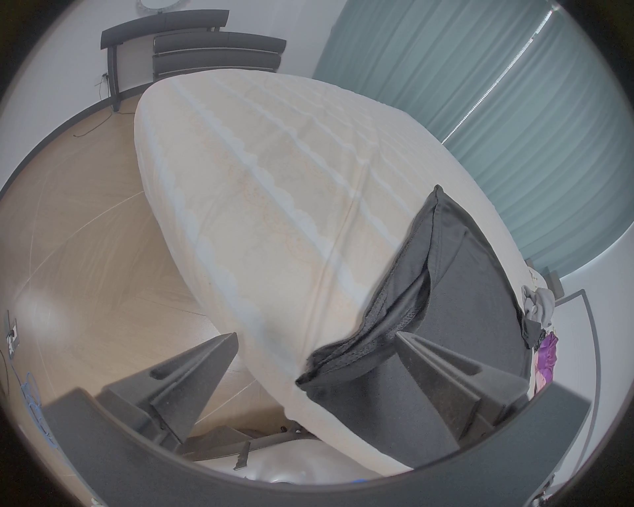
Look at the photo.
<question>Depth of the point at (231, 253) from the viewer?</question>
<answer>11 centimetres.</answer>
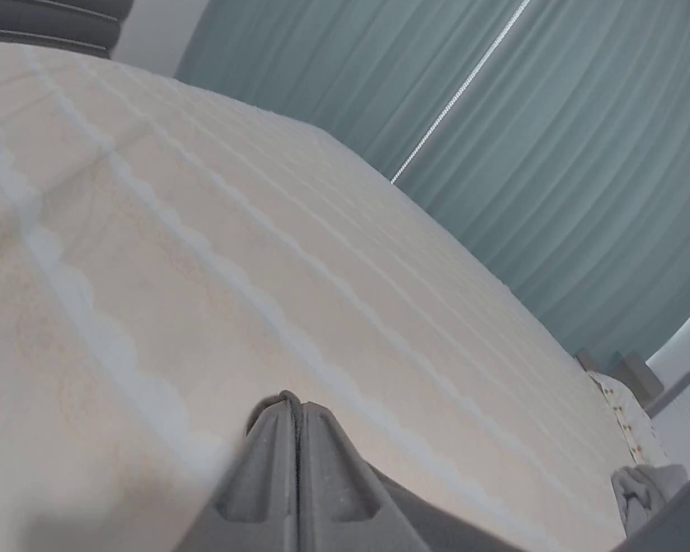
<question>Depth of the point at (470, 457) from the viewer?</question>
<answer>17 centimetres.</answer>
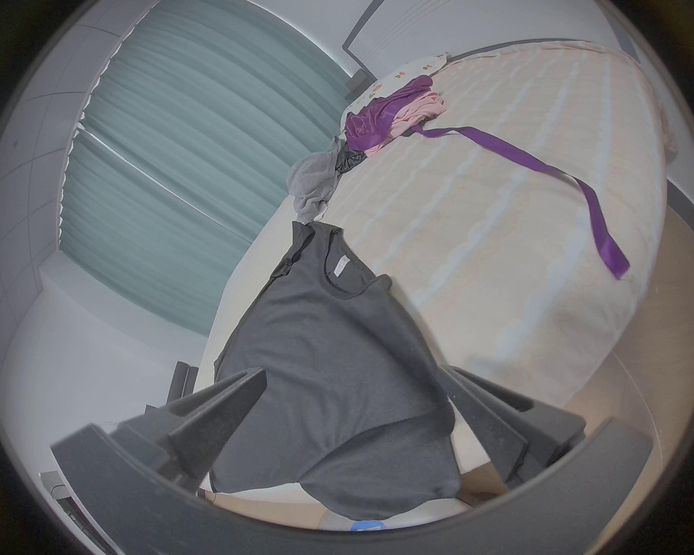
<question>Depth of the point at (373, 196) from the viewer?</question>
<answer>32 centimetres.</answer>
